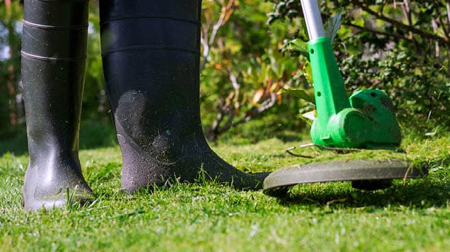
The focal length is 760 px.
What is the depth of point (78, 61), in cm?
143.7
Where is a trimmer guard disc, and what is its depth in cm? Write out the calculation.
Location: (341, 173)
Edge pixels: (264, 180), (425, 167)
Apparent size = sqrt((425 - 264)**2 + (180 - 167)**2) = 162 px
Physical size ~ 24.8 cm
Distance = focal length * physical size / apparent size = 760 * 24.8 / 162 = 116.3 cm
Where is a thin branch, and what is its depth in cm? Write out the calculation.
Location: (376, 31)
Edge pixels: (342, 23), (411, 39)
Apparent size = sqrt((411 - 342)**2 + (39 - 23)**2) = 71 px
Physical size ~ 18.7 cm
Distance = focal length * physical size / apparent size = 760 * 18.7 / 71 = 200.2 cm
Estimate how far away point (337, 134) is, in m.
1.226
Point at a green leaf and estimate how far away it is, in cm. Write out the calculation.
Location: (298, 94)
Edge pixels: (280, 90), (313, 98)
Apparent size = sqrt((313 - 280)**2 + (98 - 90)**2) = 34 px
Physical size ~ 6.7 cm
Distance = focal length * physical size / apparent size = 760 * 6.7 / 34 = 149.8 cm
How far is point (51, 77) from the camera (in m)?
1.414
